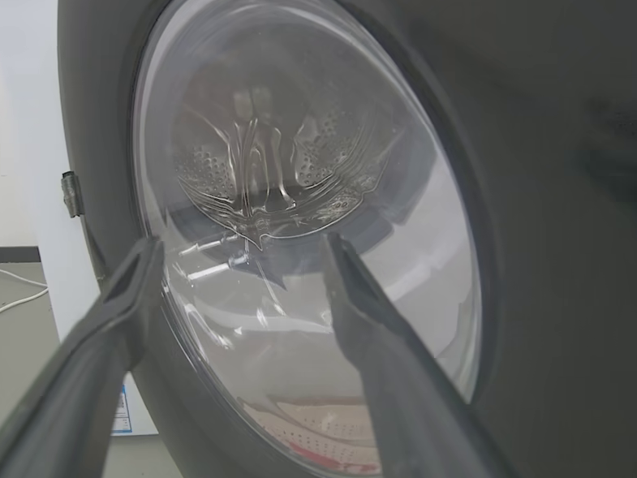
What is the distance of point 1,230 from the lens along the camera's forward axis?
38.62 inches

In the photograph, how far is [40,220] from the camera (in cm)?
41.0

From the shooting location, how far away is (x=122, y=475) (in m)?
0.576

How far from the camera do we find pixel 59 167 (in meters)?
0.386

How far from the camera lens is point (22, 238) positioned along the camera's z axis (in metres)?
1.001

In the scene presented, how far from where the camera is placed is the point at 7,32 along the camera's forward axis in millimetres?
324

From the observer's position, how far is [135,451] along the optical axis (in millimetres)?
615

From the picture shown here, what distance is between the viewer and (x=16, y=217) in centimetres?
97.1

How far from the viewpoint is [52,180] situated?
1.283ft
